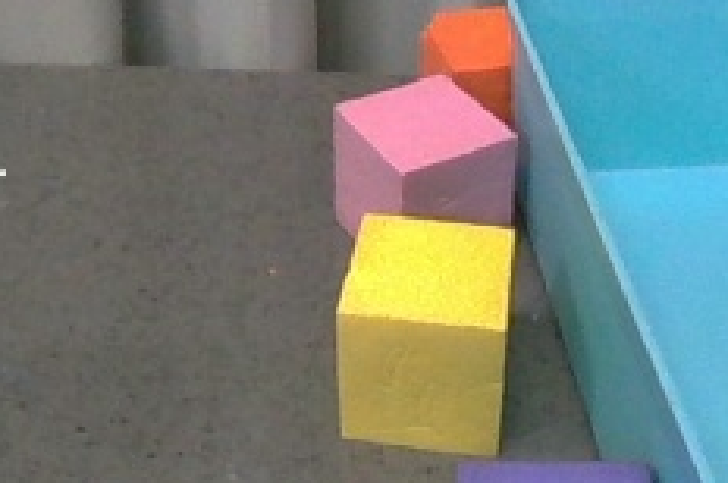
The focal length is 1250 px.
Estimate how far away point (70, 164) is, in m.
0.62
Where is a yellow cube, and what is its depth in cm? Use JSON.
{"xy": [428, 293], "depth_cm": 43.7}
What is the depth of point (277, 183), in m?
0.61
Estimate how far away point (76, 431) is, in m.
0.47
